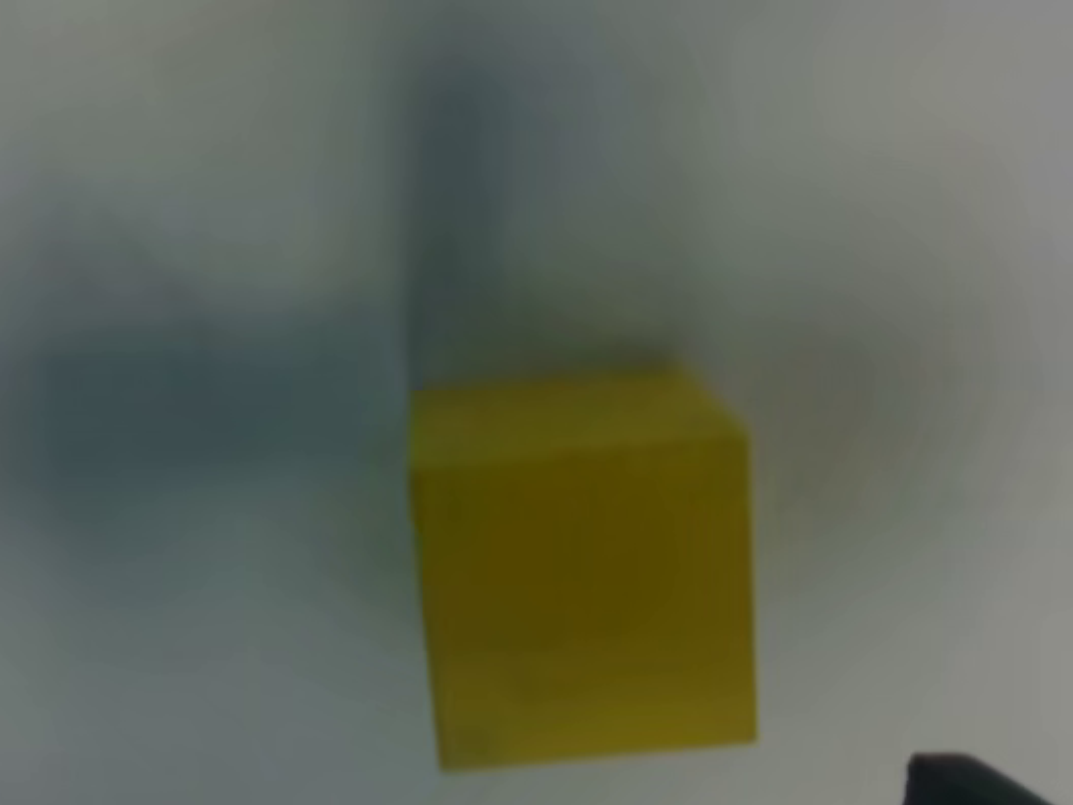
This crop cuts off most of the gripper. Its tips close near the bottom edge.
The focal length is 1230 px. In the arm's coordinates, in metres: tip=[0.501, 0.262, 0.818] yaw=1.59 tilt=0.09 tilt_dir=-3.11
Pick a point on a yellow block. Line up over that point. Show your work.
Yellow block: at (582, 519)
Going straight down, the gripper lands at: (459, 662)
Error right in the image ≈ 0.014 m
Error up in the image ≈ 0.018 m
Image right, in the arm's axes = (cos(yaw), sin(yaw)) = (cos(1.59), sin(1.59)) = (-0.019, 1.000)
Image up, in the arm's axes = (-sin(yaw), cos(yaw)) = (-1.000, -0.019)
Move = error right · image right + error up · image up = 0.014 · (-0.019, 1.000) + 0.018 · (-1.000, -0.019) = (-0.018, 0.014) m
New position = tip + move = (0.501, 0.262) + (-0.018, 0.014) = (0.483, 0.276) m
Length of the move = √((-0.018)² + 0.014²) = 0.023 m
Lined up to begin with (within 0.02 m)? 0.023 ≥ 0.02, so no
